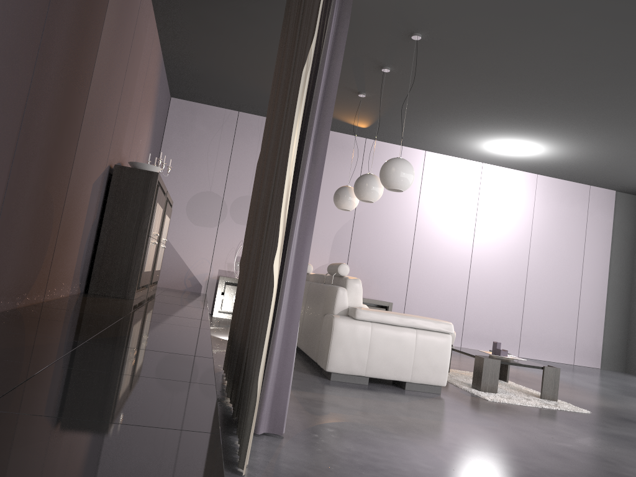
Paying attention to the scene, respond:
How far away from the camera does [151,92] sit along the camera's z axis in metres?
6.10

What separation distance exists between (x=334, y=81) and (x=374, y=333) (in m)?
2.13

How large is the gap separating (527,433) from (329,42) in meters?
2.46

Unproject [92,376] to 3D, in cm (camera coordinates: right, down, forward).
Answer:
(-65, 48, 159)

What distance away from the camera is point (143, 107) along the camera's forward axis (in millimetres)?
5780

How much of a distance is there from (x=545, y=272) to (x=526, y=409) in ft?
18.0

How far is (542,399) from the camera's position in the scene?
14.8 feet

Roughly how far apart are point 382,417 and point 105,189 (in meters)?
2.95

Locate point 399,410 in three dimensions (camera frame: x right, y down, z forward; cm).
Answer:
(48, 118, 328)

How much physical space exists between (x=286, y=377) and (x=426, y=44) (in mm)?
3758

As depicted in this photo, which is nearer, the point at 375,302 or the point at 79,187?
the point at 79,187

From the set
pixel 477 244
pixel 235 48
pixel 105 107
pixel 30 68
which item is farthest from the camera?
pixel 477 244

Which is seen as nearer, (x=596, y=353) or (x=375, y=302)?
(x=375, y=302)

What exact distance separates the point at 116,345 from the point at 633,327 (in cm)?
931

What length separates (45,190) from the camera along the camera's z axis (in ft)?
9.76

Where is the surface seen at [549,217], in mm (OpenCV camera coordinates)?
(3843, 95, 9113)

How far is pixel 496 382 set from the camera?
445 cm

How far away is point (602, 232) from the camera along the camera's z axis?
30.5 ft

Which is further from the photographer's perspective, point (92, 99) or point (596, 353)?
point (596, 353)

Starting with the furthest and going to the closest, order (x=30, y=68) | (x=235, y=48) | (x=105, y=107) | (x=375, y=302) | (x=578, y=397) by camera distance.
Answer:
(x=375, y=302)
(x=235, y=48)
(x=578, y=397)
(x=105, y=107)
(x=30, y=68)

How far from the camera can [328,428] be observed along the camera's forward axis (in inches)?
103

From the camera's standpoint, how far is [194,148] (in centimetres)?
804

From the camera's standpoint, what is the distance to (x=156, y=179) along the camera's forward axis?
15.2 ft
